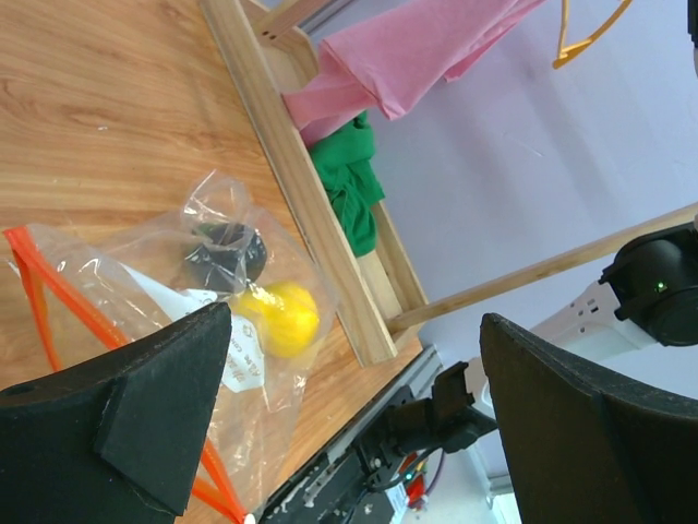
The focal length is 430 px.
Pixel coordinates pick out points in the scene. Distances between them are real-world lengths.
(1) how far away is point (184, 333) from point (305, 229)
Solution: 47.9 cm.
(2) what is distance of point (184, 333) to the camera
Solution: 11.3 cm.
(3) What is the direct line distance between point (587, 66) and point (528, 140)?
Solution: 14.7 cm.
(4) Checking: how far is point (25, 86) from my camera right now?
Solution: 32.2 cm.
(5) In terms of depth, which comes first from the camera: point (305, 229) or point (528, 140)?
Solution: Point (305, 229).
(6) I need to know: is point (542, 152) over 110 cm from the camera?
Solution: No.
(7) From this vantage point, how far off is point (469, 141)?
Solution: 80.3 cm.
(8) What's the depth of point (587, 66) in this frame?
Solution: 71.4 cm.
